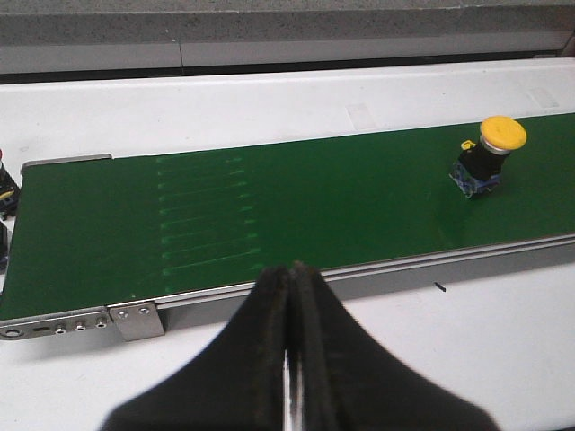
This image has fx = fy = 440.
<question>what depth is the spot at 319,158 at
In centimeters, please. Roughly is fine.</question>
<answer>Around 44 cm</answer>
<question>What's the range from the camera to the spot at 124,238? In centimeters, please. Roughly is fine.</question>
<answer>Around 37 cm</answer>
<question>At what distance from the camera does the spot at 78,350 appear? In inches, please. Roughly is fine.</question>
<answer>Around 15 in</answer>
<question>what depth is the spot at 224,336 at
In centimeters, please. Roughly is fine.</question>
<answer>Around 8 cm</answer>
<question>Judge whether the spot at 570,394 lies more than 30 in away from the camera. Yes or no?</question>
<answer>No</answer>
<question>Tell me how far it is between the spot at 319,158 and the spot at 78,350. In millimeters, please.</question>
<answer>Around 274 mm</answer>
